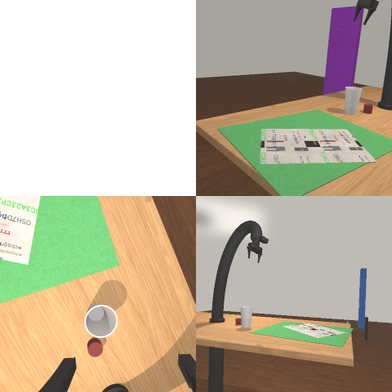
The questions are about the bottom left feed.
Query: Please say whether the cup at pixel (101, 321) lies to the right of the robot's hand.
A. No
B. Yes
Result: A
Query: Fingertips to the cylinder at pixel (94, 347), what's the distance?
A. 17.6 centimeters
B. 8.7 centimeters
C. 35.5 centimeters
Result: C
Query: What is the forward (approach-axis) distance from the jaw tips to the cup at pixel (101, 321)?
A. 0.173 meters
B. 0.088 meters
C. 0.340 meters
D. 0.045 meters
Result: C
